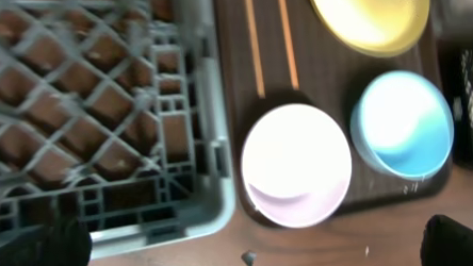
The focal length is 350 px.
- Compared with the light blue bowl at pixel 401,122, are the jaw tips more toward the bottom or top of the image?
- bottom
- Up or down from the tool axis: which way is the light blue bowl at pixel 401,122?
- down
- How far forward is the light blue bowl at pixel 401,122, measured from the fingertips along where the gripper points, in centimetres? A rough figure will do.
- 32 cm
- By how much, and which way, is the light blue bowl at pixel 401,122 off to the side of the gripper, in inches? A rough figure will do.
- right 8 in
